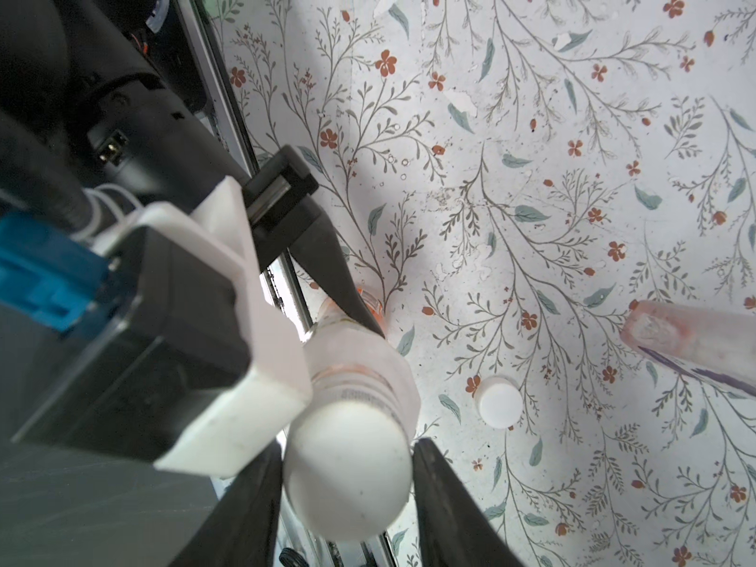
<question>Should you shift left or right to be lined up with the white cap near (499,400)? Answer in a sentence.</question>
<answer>I'd say right.</answer>
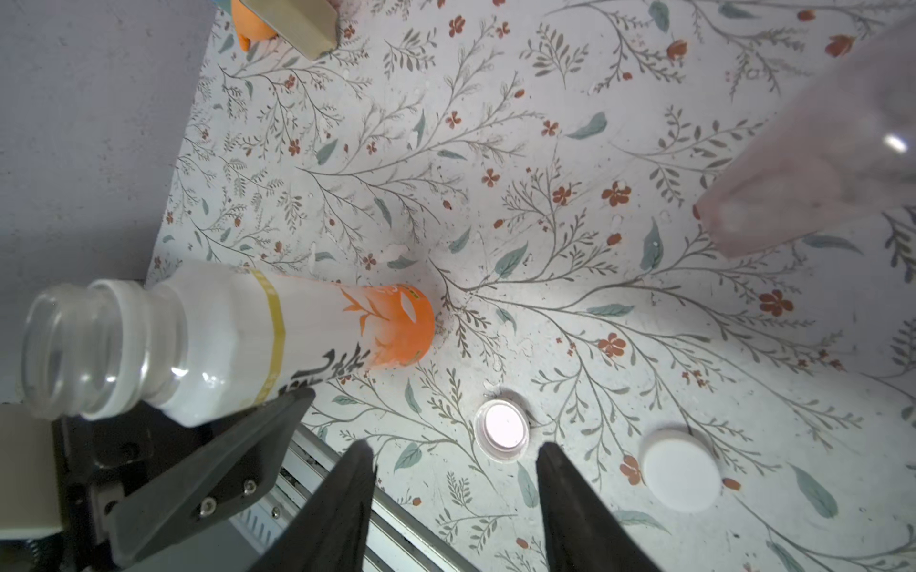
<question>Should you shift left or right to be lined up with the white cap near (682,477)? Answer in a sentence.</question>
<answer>I'd say right.</answer>
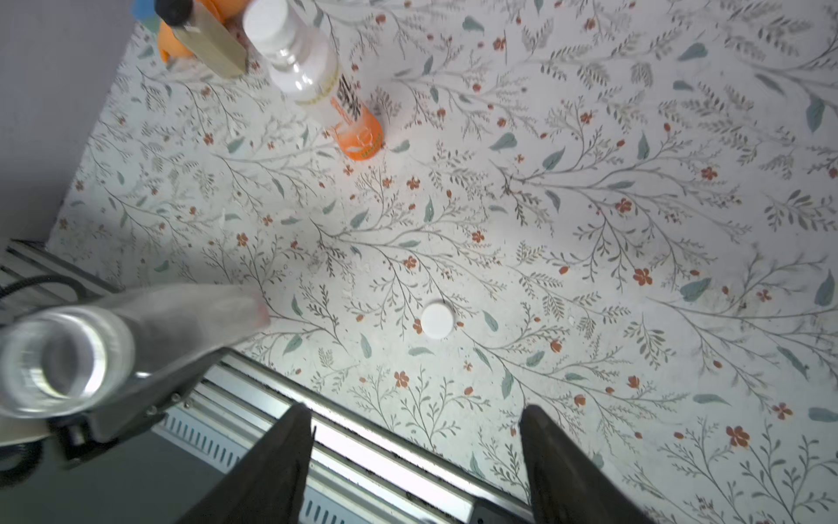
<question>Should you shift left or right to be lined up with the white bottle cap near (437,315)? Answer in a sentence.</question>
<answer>I'd say right.</answer>
